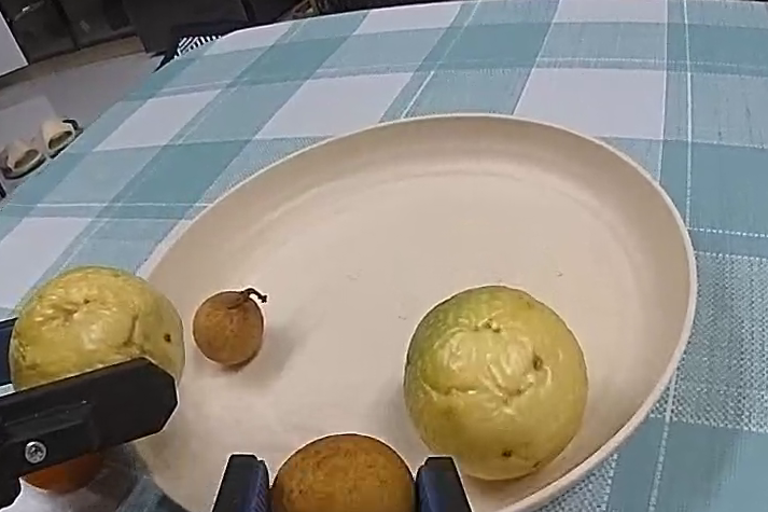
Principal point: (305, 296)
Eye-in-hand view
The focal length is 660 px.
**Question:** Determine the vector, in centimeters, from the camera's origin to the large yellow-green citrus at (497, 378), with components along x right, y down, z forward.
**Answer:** (3.9, 1.5, 15.9)

